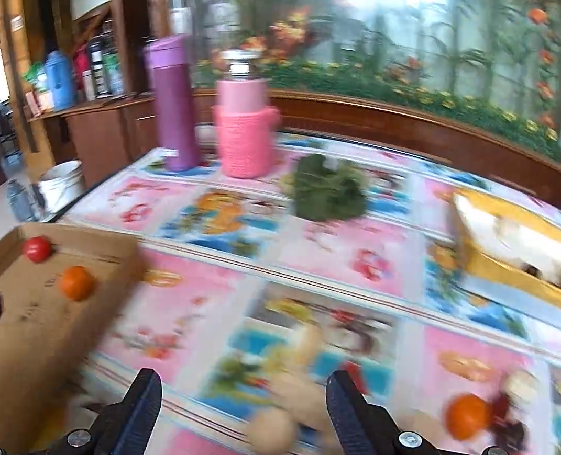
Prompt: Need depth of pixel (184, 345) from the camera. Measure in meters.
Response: It's about 0.223 meters away.

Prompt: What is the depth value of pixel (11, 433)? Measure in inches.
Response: Estimated at 4.6 inches.

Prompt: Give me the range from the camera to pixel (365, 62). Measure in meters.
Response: Close to 1.151 meters.

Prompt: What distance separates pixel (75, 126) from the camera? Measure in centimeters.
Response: I'd say 141.6 centimeters.

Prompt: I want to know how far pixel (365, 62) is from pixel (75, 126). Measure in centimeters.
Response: ~143.4 centimeters

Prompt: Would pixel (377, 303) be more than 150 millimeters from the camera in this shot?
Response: yes

